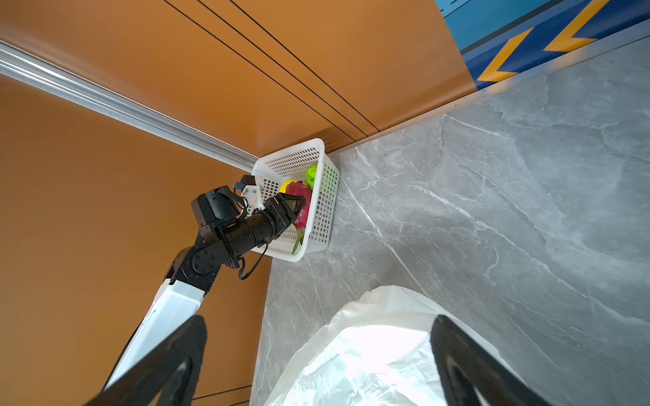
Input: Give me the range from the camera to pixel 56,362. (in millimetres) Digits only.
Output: 440
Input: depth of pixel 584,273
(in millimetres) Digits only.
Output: 253
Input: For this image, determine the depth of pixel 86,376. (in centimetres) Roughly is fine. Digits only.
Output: 46
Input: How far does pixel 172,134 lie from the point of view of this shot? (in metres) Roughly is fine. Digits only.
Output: 0.62
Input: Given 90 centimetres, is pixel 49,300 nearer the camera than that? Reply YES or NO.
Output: YES
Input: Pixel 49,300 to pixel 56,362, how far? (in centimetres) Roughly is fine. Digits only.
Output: 11
